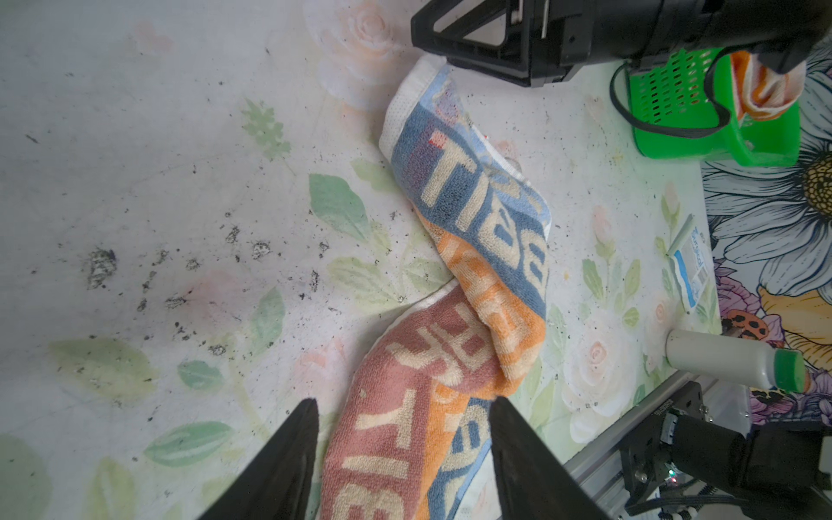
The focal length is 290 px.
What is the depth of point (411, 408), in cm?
18.4
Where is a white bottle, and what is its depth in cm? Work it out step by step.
Location: (743, 362)
Opposite edges: (733, 380), (739, 338)
Size in pixels = √((739 − 733)² + (380 − 338)²) = 42 px
Real size ≈ 4.7 cm
Depth = focal length × real size / size in pixels = 290 × 4.7 / 42 = 32.5 cm
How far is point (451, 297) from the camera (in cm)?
22.7
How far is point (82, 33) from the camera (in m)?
0.143
